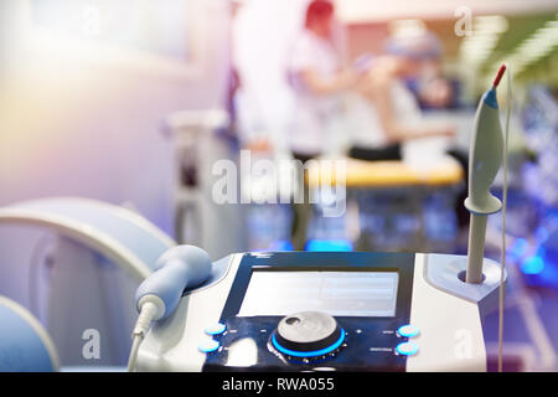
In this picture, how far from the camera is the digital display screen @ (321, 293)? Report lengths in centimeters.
84.6 centimeters
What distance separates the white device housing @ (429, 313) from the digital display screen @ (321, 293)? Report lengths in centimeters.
11.1 centimeters
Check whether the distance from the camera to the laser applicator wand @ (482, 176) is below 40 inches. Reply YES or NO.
YES
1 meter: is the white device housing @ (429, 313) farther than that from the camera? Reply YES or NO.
NO
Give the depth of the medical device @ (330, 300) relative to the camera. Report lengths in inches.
32.9 inches
